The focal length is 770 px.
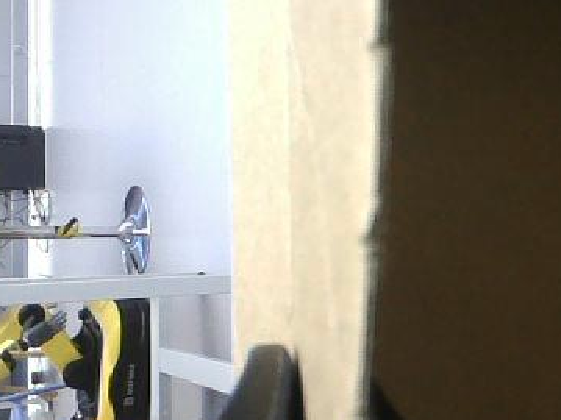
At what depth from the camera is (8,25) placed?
4343 mm

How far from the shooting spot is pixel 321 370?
9.4cm

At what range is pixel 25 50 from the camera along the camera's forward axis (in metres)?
4.388

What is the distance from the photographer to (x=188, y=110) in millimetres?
2728

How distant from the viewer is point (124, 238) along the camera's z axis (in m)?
3.145

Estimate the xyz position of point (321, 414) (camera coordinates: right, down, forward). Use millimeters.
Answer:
(5, 25, 94)

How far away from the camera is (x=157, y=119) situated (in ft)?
9.678

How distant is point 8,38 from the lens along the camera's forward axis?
4.336 metres

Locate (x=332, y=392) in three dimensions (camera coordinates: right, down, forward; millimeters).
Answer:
(6, 21, 90)

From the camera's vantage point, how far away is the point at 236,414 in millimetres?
94

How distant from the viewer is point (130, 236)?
3.120 meters
